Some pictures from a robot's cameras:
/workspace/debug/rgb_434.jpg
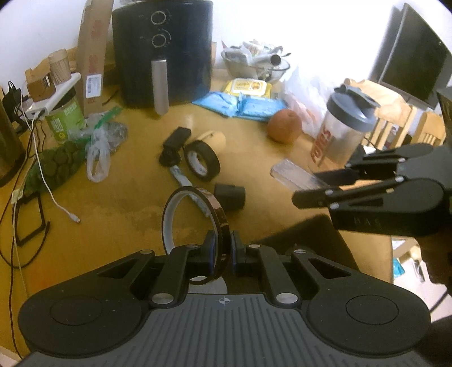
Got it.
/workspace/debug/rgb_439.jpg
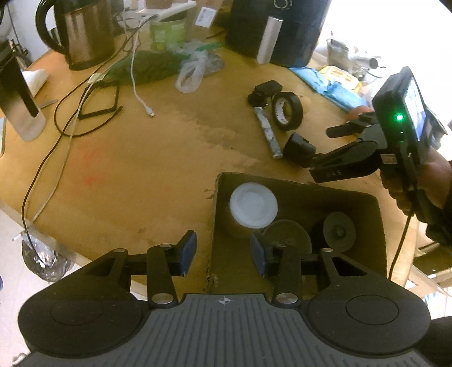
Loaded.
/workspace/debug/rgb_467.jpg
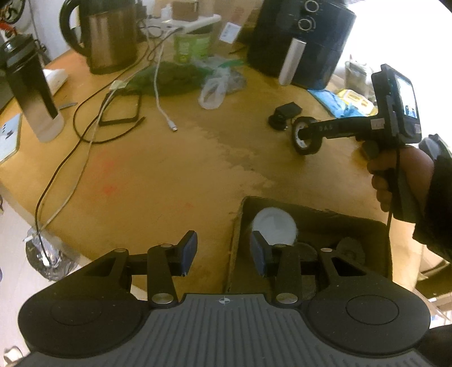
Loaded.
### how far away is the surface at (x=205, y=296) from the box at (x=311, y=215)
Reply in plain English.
In the real scene, the box at (x=311, y=215) and the surface at (x=205, y=296) are separated by 22.3 centimeters, point to point.

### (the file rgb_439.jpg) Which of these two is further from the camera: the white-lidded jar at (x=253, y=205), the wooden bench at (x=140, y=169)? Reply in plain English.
Seen from the camera, of the white-lidded jar at (x=253, y=205) and the wooden bench at (x=140, y=169) the further one is the wooden bench.

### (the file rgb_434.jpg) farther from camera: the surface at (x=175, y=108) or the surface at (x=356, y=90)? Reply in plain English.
Between the surface at (x=175, y=108) and the surface at (x=356, y=90), the greater distance from the camera belongs to the surface at (x=175, y=108).

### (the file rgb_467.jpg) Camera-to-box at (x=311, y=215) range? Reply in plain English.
Along the camera's viewing axis, the box at (x=311, y=215) is 25.3 centimeters out.

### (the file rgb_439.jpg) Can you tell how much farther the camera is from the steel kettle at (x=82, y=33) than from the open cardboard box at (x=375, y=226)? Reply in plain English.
How much farther the steel kettle at (x=82, y=33) is than the open cardboard box at (x=375, y=226) from the camera: 10.3 centimeters.

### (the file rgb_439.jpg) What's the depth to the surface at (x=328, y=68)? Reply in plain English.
The camera sees the surface at (x=328, y=68) at a depth of 50.8 centimeters.

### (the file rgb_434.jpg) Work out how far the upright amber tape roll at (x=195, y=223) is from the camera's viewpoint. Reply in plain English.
The upright amber tape roll at (x=195, y=223) lies at roughly 33.2 centimeters from the camera.

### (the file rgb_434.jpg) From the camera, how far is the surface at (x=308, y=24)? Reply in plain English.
The camera sees the surface at (x=308, y=24) at a depth of 63.6 centimeters.

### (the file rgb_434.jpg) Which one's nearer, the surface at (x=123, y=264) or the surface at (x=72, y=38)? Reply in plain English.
Of the surface at (x=123, y=264) and the surface at (x=72, y=38), the one in front from the camera's view is the surface at (x=123, y=264).

